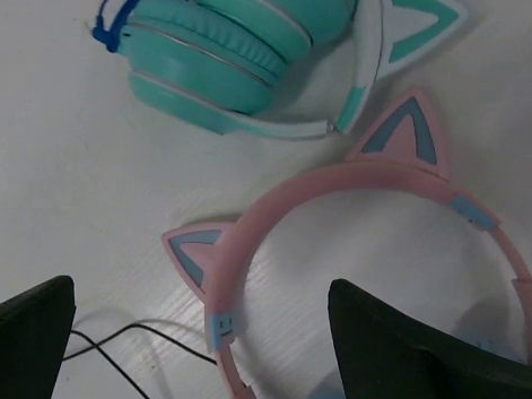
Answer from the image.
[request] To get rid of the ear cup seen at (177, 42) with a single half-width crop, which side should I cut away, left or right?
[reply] left
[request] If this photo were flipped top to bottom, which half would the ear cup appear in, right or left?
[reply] left
